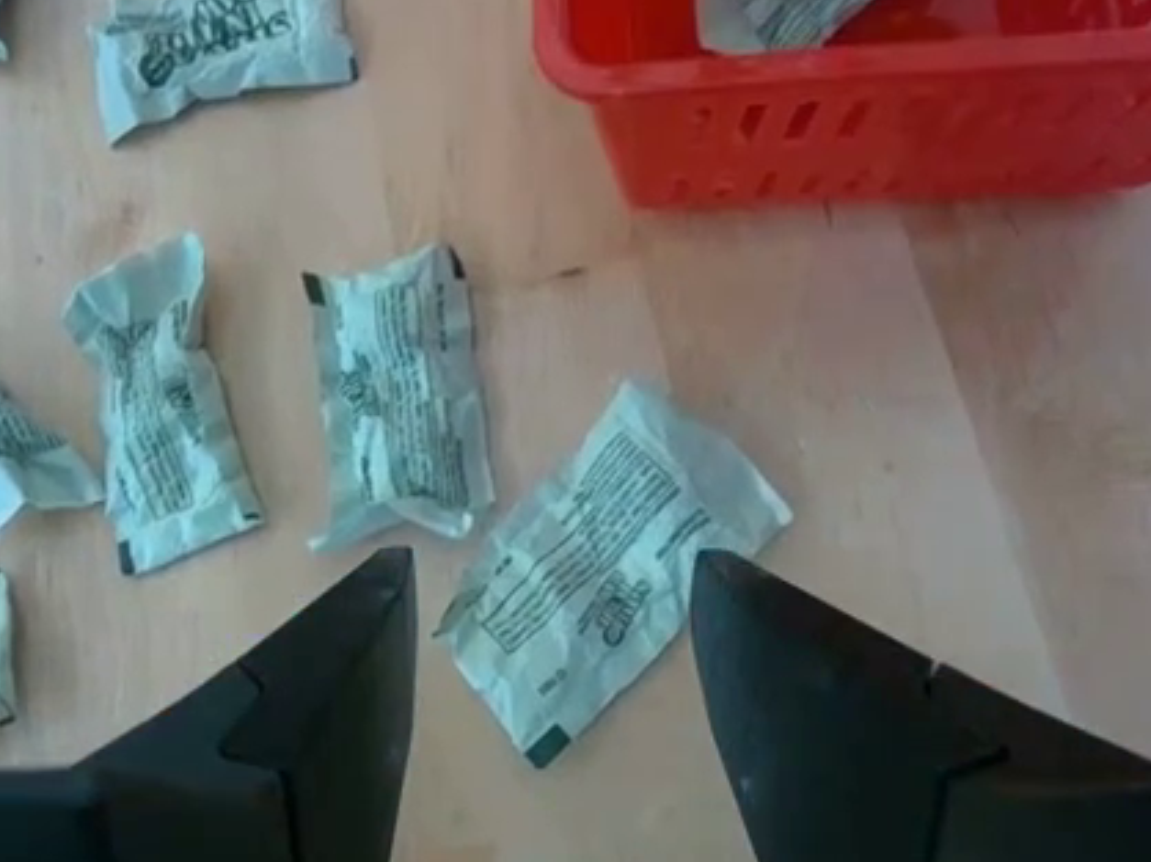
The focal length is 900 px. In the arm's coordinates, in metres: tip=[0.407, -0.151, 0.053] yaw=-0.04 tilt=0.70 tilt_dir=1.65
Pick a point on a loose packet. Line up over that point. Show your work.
Loose packet: pixel (604, 560)
Spot straight below the gripper: (561, 629)
Error right in the image ≈ 0.008 m
Error up in the image ≈ 0.011 m
Image right, in the arm's axes = (cos(yaw), sin(yaw)) = (cos(-0.04), sin(-0.04)) = (0.999, -0.040)
Image up, in the arm's axes = (-sin(yaw), cos(yaw)) = (0.040, 0.999)
Move = error right * image right + error up * image up = 0.008 * (0.999, -0.040) + 0.011 * (0.040, 0.999) = (0.008, 0.011) m
Target = tip + move = (0.407, -0.151) + (0.008, 0.011) = (0.415, -0.140) m
Distance to move = sqrt(0.008^2 + 0.011^2) = 0.014 m
Lined up to begin with (within 0.02 m)? 0.014 < 0.02, so yes
